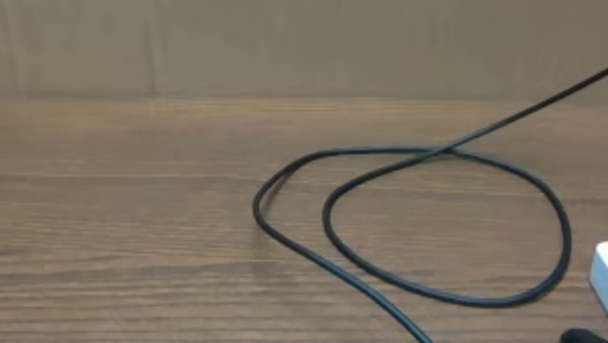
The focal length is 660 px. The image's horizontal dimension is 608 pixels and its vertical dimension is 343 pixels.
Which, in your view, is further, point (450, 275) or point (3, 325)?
point (450, 275)

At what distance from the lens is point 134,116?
593mm

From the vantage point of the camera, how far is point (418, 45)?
1.966 ft

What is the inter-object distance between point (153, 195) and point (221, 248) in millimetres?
84

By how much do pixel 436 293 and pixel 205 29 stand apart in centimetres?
33.6

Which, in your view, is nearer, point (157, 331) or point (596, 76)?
point (157, 331)

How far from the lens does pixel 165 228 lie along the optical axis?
0.44 m

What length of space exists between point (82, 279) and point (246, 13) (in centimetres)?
29.8

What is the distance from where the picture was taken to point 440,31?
1.942ft

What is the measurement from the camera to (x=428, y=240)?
0.43 metres

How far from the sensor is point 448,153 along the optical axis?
1.736 ft

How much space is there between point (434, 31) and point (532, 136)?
0.12 meters

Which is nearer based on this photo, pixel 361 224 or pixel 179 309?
pixel 179 309

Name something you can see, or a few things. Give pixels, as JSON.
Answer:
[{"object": "cable", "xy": [442, 163]}]

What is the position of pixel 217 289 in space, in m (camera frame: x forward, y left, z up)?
(0.389, 0.051, -0.068)

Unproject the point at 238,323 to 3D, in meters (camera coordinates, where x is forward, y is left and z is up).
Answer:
(0.366, 0.037, -0.083)

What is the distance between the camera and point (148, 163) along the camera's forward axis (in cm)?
51.8

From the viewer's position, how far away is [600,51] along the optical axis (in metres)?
0.60
